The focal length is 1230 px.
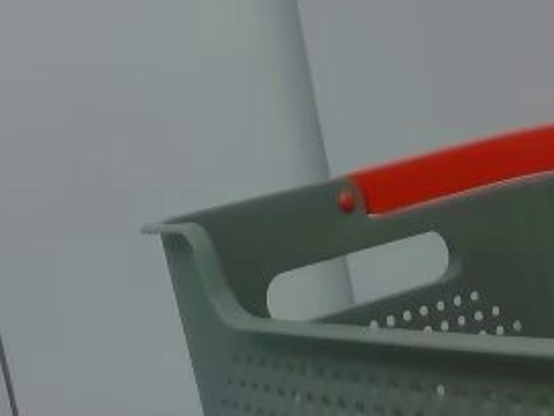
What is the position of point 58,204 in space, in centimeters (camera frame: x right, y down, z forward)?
(-15.7, -0.2, 87.6)

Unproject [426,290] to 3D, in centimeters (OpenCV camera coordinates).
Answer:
(7.4, 4.1, 61.4)

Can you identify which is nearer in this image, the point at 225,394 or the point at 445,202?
the point at 225,394

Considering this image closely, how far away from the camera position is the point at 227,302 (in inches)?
18.17

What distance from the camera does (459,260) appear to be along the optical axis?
2.046 ft

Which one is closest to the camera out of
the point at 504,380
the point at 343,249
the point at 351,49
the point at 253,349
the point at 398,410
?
the point at 504,380

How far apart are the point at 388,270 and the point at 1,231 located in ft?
0.957

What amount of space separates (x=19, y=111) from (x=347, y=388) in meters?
0.515

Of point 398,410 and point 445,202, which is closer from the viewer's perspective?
point 398,410

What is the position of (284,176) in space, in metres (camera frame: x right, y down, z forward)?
(0.006, -0.024, 0.952)

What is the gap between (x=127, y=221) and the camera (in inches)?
35.37

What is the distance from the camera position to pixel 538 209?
62.8cm

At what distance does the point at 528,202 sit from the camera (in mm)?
628

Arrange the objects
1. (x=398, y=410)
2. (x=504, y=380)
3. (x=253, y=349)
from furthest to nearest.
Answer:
(x=253, y=349)
(x=398, y=410)
(x=504, y=380)

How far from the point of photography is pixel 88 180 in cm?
88.5

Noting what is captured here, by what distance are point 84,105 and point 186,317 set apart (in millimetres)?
411

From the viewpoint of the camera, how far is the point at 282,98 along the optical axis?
95.0 centimetres

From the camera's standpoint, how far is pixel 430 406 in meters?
0.372

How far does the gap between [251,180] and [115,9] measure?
0.165 metres

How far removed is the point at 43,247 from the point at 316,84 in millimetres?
236

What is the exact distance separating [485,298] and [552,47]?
6.03 inches

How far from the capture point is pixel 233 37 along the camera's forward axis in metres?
0.931

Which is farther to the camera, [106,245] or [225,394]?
[106,245]
